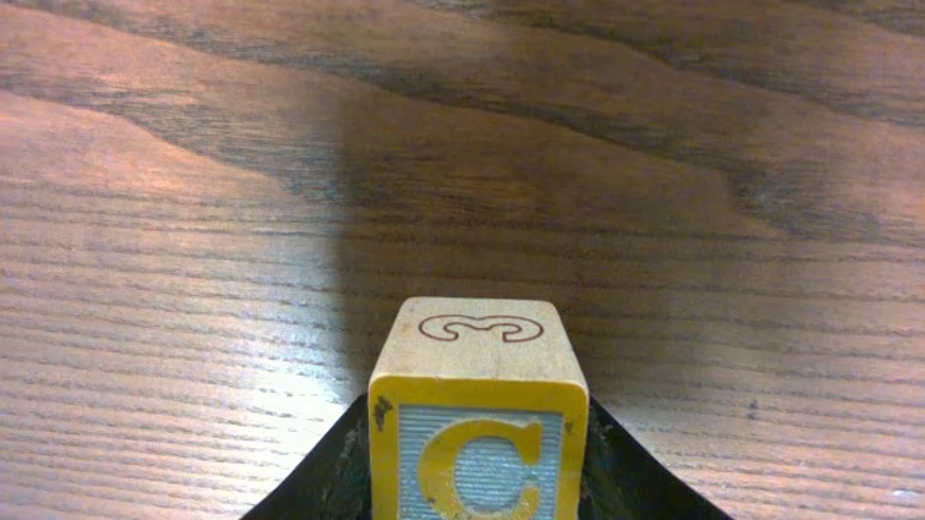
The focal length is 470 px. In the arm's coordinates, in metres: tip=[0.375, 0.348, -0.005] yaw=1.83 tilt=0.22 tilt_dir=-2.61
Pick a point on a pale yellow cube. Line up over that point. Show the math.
Pale yellow cube: pixel (477, 382)
Where the gripper would land: (456, 429)
Gap right in the image ~ 0.004 m
Gap up in the image ~ 0.022 m
Image right, in the arm's axes = (cos(yaw), sin(yaw)) = (cos(1.83), sin(1.83)) = (-0.256, 0.967)
Image up, in the arm's axes = (-sin(yaw), cos(yaw)) = (-0.967, -0.256)
Move = gap right * image right + gap up * image up = 0.004 * (-0.256, 0.967) + 0.022 * (-0.967, -0.256) = (-0.022, -0.002) m
Goal = tip + move = (0.375, 0.348) + (-0.022, -0.002) = (0.353, 0.346) m
Distance to move = sqrt((-0.022)**2 + (-0.002)**2) = 0.022 m
Lined up to begin with (within 0.02 m)? 0.022 >= 0.02, so no
